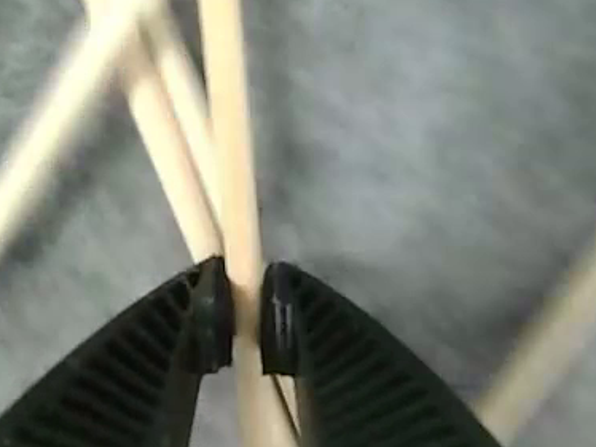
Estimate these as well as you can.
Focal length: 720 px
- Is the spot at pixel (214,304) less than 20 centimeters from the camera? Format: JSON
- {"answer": true}
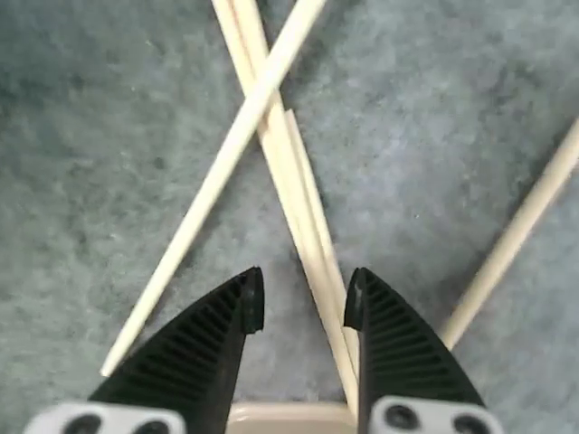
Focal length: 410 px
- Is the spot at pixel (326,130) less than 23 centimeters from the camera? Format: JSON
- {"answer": true}
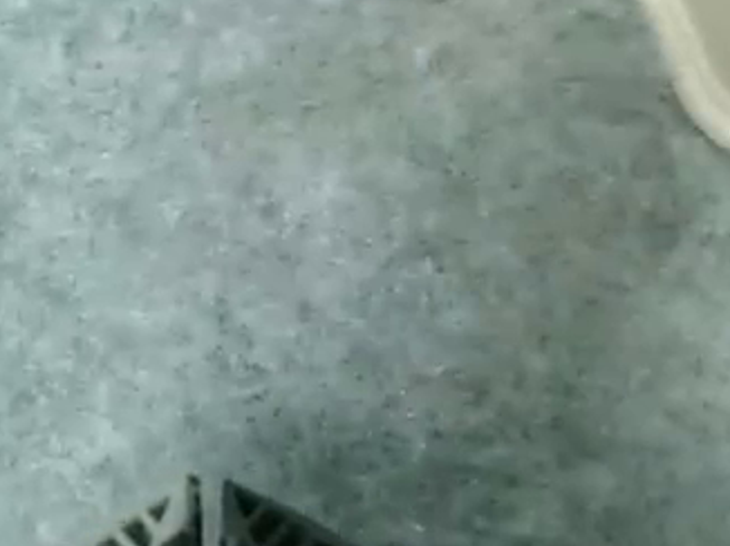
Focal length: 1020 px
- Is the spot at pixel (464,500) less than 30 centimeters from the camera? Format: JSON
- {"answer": true}
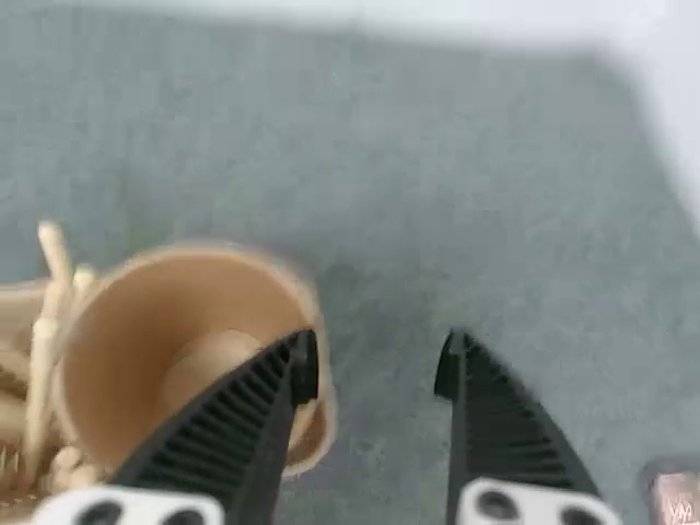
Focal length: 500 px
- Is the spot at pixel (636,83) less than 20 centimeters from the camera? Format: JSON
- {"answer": false}
